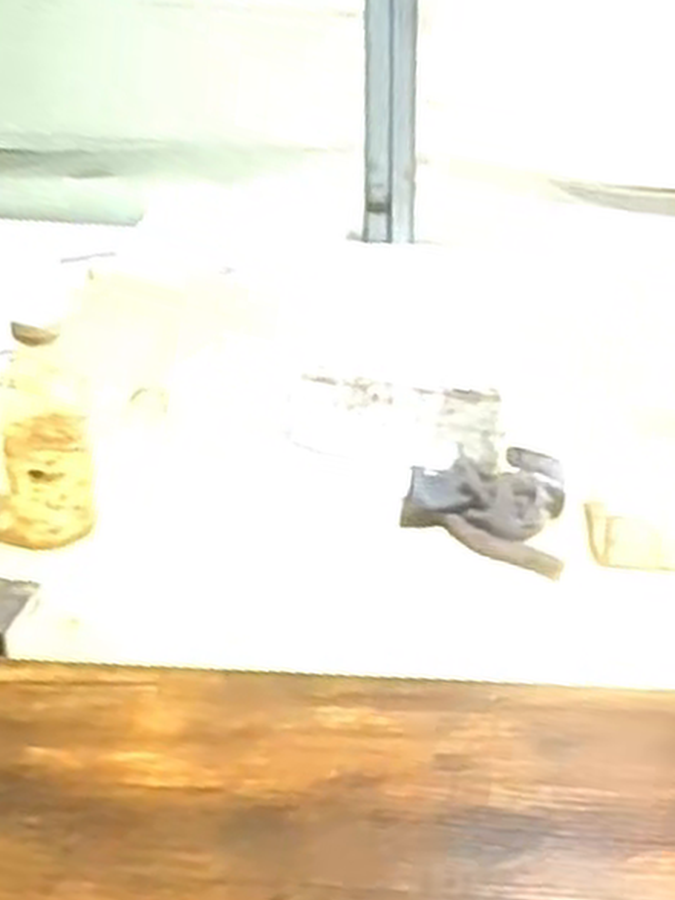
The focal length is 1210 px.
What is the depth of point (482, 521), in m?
1.07
